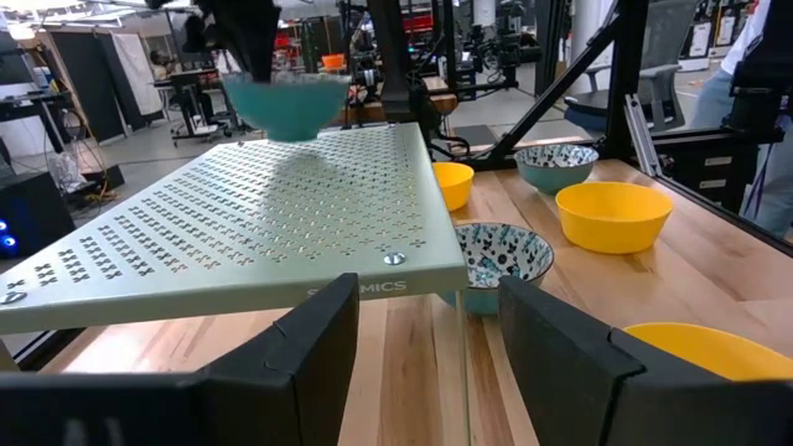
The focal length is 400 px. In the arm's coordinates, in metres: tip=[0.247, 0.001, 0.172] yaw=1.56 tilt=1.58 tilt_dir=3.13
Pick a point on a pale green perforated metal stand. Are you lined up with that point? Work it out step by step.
Pale green perforated metal stand: at (247, 223)
Spot straight below the gripper: below the image
Gap right in the image ≈ -0.102 m
Gap up in the image ≈ 0.124 m
Image right, in the arm's axes = (cos(yaw), sin(yaw)) = (cos(1.56), sin(1.56)) = (0.011, 1.000)
Image up, in the arm's axes = (-sin(yaw), cos(yaw)) = (-1.000, 0.011)
Move = gap right * image right + gap up * image up = -0.102 * (0.011, 1.000) + 0.124 * (-1.000, 0.011) = (-0.125, -0.101) m
Target = tip + move = (0.247, 0.001) + (-0.125, -0.101) = (0.122, -0.100) m
Distance to move = sqrt((-0.125)^2 + (-0.101)^2) = 0.161 m
Lined up (within 0.02 m)? 0.161 >= 0.02, so no
